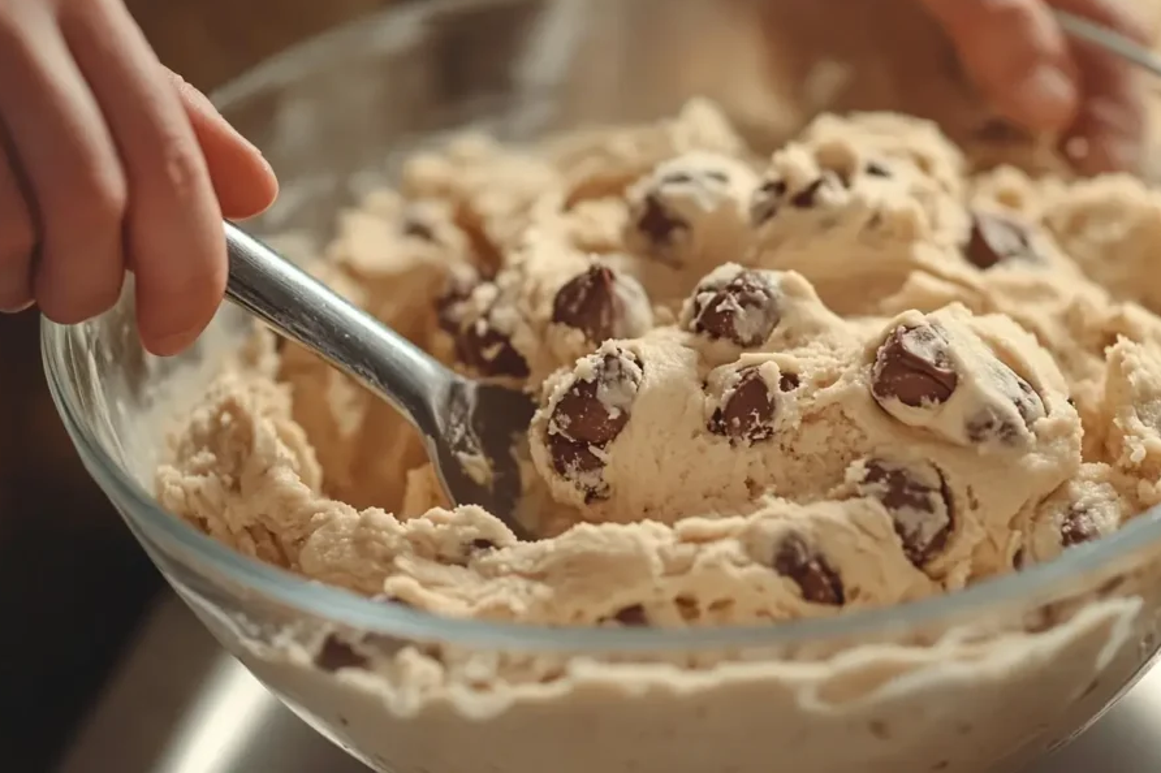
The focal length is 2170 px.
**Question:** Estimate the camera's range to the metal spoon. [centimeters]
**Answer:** 41.8 cm.

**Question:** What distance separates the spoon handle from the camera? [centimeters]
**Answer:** The depth is 41.0 cm.

